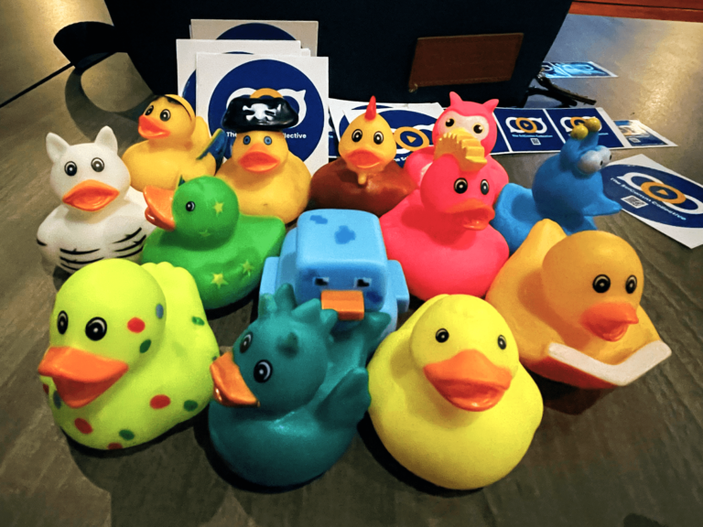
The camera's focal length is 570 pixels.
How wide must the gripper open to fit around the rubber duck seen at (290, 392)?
4.8 cm
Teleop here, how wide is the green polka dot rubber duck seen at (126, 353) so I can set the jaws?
5.0 cm
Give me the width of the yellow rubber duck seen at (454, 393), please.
5.1 cm
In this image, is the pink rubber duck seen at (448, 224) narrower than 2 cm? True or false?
False
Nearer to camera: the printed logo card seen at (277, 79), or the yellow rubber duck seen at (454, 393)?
The yellow rubber duck
